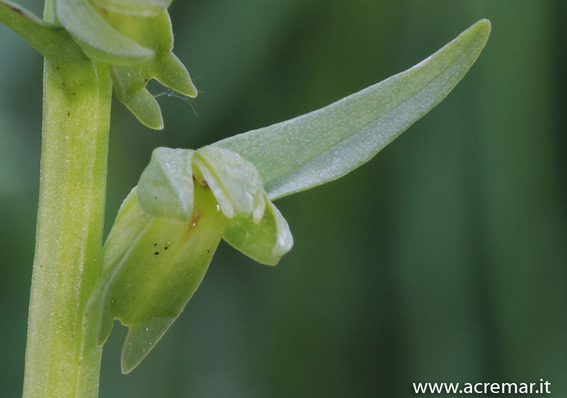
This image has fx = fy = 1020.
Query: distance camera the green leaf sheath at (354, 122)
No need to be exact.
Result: 2in
